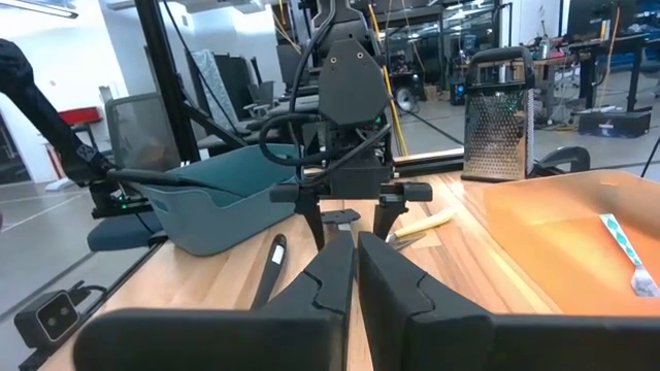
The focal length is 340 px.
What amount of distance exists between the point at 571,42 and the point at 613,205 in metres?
5.000

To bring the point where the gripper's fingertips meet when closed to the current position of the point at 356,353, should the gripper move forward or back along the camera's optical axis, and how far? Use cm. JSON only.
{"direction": "forward", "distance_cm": 20.1}

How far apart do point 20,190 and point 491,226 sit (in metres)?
7.180

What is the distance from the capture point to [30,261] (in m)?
2.805

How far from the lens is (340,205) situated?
65.3 cm

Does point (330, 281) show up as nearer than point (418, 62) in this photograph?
Yes

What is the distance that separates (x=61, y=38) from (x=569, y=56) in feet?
23.435

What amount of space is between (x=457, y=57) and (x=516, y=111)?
591.3cm

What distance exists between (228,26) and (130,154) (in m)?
4.505

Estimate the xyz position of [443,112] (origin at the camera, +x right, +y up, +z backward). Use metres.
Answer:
(2.132, 1.369, -6.098)

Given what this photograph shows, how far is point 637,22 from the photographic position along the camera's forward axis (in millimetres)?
3733

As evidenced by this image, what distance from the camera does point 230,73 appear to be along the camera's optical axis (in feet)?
18.300

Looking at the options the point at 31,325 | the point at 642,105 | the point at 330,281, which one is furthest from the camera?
the point at 642,105

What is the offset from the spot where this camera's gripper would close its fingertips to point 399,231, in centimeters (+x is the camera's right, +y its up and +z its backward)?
(9.8, -4.7, -39.5)

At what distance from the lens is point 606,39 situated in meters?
3.830

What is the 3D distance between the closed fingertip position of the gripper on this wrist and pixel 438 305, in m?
0.049

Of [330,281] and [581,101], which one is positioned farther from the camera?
[581,101]

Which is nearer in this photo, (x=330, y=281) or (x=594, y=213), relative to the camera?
(x=330, y=281)

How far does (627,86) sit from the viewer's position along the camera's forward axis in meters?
4.309

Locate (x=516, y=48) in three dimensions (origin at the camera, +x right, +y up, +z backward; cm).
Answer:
(33.3, 24.5, -58.4)

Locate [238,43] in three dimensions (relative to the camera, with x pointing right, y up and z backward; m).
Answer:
(-1.511, 2.456, -5.680)

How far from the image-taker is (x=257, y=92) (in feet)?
18.655

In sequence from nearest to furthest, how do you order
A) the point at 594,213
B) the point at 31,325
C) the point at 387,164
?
1. the point at 387,164
2. the point at 31,325
3. the point at 594,213

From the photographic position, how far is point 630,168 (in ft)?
9.144

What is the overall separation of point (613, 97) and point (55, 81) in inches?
312.65

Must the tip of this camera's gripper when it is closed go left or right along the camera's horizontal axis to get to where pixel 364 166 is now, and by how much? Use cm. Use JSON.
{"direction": "right", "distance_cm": 2.5}

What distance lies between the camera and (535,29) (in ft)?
16.479
